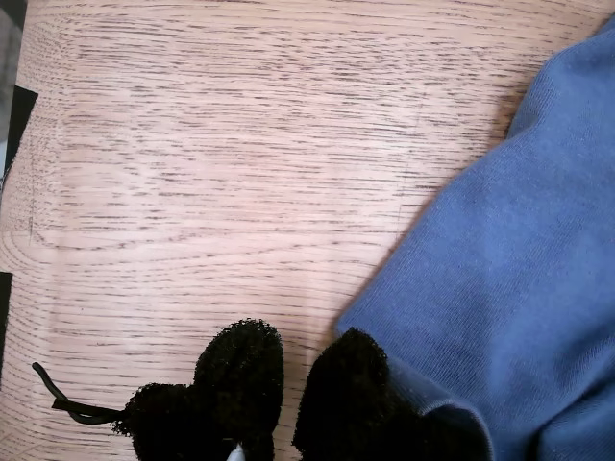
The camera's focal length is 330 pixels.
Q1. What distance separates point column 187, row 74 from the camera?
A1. 10.8 centimetres

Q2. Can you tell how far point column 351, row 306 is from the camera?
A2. 9.9 centimetres

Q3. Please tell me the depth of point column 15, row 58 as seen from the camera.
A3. 10.6 centimetres

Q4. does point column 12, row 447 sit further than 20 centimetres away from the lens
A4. no

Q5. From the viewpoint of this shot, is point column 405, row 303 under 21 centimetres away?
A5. yes

